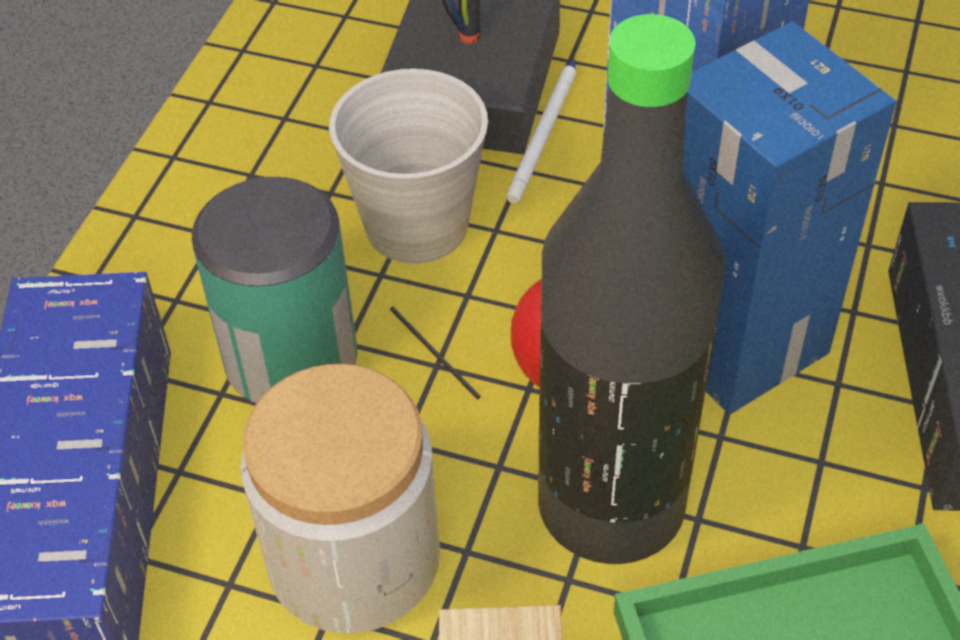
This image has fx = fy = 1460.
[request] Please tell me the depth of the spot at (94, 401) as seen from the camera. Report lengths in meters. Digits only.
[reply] 0.708
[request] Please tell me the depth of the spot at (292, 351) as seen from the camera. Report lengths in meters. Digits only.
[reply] 0.748
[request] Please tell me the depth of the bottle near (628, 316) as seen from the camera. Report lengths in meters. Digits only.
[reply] 0.579
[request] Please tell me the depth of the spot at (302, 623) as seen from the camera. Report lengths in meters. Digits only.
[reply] 0.709
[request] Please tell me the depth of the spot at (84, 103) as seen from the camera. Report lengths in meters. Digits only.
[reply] 2.075
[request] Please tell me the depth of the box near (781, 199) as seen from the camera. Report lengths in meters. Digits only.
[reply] 0.658
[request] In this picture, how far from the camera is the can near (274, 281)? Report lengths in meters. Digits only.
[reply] 0.706
